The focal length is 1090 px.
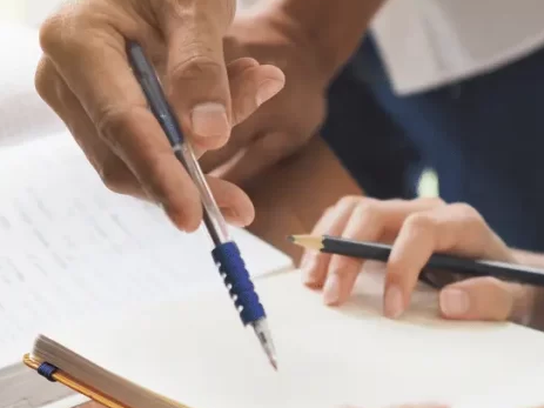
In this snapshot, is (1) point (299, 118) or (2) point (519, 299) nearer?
(2) point (519, 299)

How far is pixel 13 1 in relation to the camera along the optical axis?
7.35 ft

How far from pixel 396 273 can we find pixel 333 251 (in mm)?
36

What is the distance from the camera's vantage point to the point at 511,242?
1174 millimetres

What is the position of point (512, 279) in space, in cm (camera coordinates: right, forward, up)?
(14, 63, -4)

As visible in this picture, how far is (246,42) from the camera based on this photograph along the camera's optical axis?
0.83 meters

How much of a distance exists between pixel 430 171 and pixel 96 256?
0.62 metres

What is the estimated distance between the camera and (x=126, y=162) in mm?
566

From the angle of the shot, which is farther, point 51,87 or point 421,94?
point 421,94

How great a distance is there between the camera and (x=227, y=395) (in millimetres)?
481

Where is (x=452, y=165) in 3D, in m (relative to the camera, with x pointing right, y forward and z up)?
(0.19, 1.14, 0.04)

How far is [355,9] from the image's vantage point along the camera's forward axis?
2.98 ft

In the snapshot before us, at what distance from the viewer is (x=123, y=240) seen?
2.29 feet

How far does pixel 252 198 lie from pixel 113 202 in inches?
3.7

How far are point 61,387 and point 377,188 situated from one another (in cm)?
64

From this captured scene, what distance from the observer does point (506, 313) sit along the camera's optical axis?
1.91 ft

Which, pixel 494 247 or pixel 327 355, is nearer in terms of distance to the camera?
pixel 327 355

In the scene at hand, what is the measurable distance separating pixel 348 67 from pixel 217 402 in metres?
0.64

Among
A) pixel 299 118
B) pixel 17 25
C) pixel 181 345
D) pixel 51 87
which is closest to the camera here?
pixel 181 345

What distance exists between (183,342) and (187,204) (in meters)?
0.07

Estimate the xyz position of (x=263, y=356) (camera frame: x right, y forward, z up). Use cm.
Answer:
(0, 52, -7)

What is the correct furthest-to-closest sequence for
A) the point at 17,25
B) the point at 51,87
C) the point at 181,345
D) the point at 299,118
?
the point at 17,25 > the point at 299,118 > the point at 51,87 > the point at 181,345

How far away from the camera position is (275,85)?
63cm
